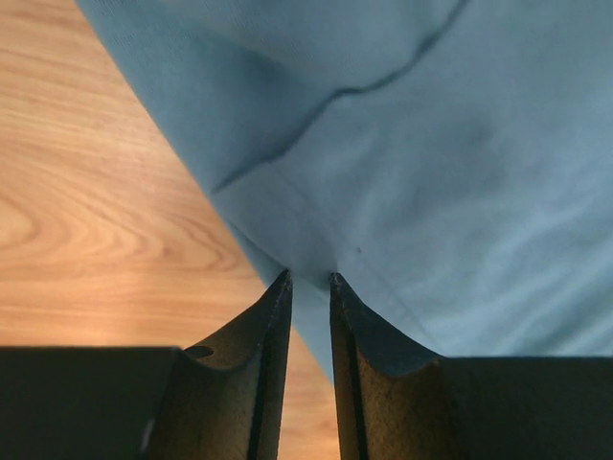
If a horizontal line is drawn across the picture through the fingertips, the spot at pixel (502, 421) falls below it.
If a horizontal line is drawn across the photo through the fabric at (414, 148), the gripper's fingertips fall below it.
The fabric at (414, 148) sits 65 mm from the gripper's fingertips.
